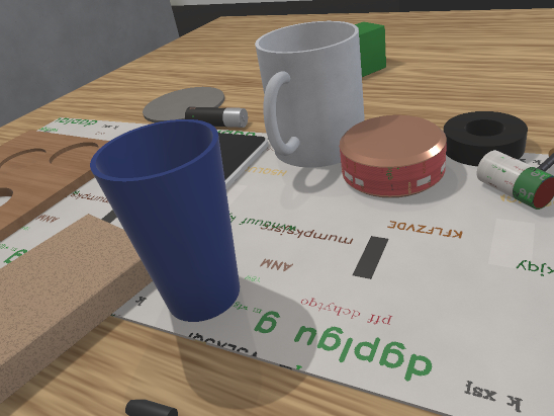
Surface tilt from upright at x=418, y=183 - 0°
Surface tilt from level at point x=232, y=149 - 0°
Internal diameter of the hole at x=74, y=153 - 0.051 metres
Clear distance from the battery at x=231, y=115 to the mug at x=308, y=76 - 0.058 metres
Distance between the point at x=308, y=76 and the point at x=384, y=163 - 0.095 metres
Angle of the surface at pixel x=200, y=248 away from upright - 6°
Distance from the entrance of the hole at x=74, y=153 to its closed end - 0.005 metres
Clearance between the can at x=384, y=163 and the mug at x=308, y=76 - 0.004 metres
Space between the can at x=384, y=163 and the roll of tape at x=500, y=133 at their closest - 0.010 metres
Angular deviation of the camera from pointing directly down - 56°
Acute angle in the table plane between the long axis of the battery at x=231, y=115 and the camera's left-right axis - 23°
